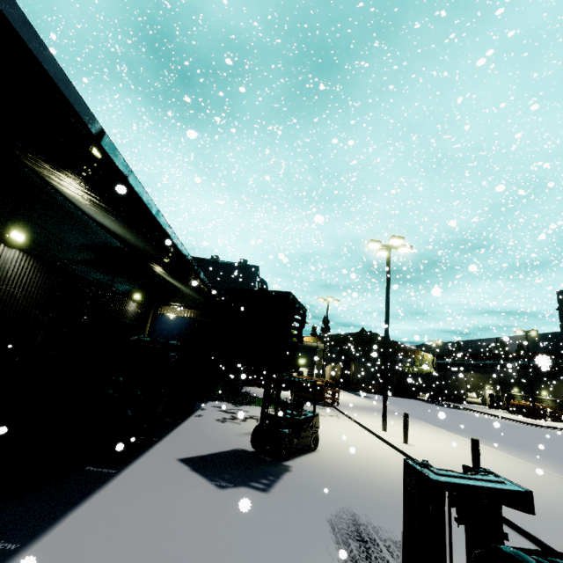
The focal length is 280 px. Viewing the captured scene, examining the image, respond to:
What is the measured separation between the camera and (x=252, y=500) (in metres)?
5.64

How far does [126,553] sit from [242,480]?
3106 millimetres

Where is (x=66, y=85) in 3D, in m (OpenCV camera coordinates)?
(-2.52, -2.30, 3.30)

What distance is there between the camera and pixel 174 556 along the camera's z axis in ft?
12.6

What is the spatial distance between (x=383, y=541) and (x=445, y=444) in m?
9.84

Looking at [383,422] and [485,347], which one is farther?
[485,347]

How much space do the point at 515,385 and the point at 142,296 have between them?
5193 cm

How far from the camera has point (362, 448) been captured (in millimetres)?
10664

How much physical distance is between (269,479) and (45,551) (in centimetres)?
432

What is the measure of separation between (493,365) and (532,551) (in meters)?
55.7

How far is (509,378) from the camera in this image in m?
43.0

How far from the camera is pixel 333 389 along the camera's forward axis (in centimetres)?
2105

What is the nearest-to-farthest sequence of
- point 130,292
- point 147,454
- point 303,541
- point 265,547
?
point 265,547
point 303,541
point 147,454
point 130,292

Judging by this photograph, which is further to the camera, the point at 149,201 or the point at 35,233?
the point at 35,233

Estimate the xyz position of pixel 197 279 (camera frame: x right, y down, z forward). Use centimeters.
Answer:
(-333, -9, 1115)

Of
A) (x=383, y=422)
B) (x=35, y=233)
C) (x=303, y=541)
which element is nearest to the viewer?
(x=303, y=541)

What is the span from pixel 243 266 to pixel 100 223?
41.4 ft

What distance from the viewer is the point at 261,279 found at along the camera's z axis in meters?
30.4

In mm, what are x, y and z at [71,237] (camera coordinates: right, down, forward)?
(-9072, -1883, 12172)

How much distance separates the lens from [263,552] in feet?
13.6

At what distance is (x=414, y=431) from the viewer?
48.2ft

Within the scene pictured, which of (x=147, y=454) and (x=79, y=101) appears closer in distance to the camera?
(x=79, y=101)

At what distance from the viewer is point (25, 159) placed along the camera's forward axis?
798 cm
